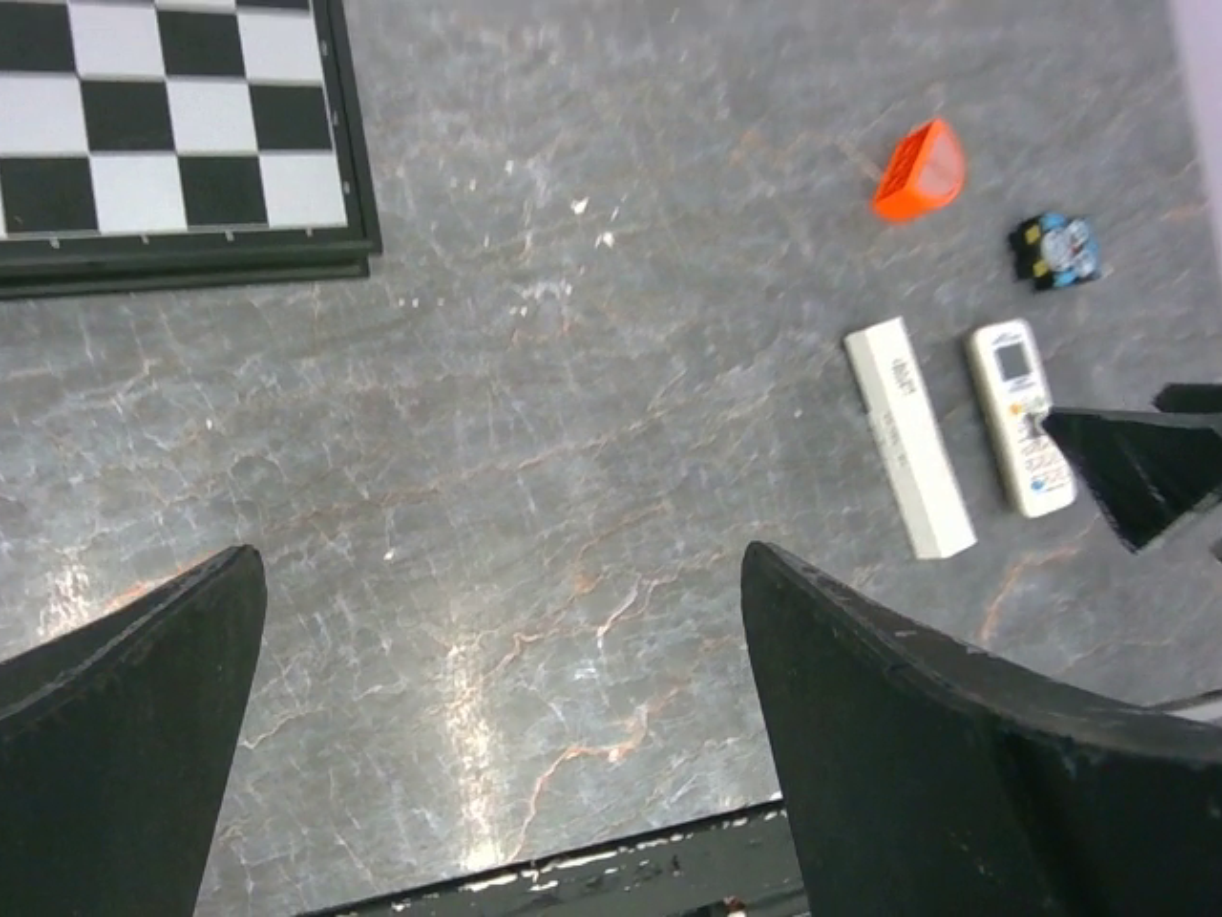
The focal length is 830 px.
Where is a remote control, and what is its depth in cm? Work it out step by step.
Position in the image: (1012, 386)
Edge pixels: (995, 326), (1047, 513)
Size in the image = sqrt((1047 - 995)**2 + (513 - 326)**2) = 194 px
Actual size ~ 13.0 cm
Distance from the camera = focal length * actual size / size in the image = 830 * 13.0 / 194 = 55.6 cm
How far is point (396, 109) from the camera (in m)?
0.445
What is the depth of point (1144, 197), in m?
0.665
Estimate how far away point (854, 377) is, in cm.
53.2
